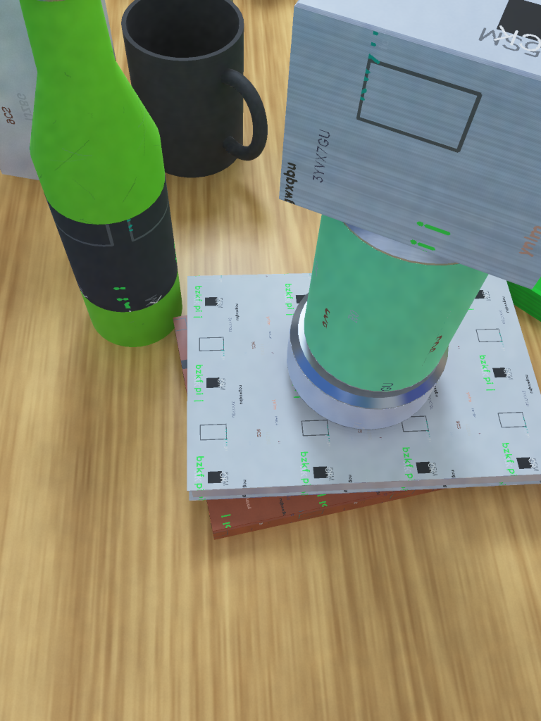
I want to know how far the book @ (322, 455) is from the camera.

~33.8 cm

Between the mug @ (194, 85) and the spot at (425, 170), what's the distance?

~26.3 cm

How far off is the mug @ (194, 85) from whoever took this picture?

~40.8 cm

What's the additional depth of the spot at (120, 312) compared with the spot at (425, 170)?

~17.5 cm

I'm wondering how far the spot at (369, 305) is from the book @ (322, 455).

~11.0 cm

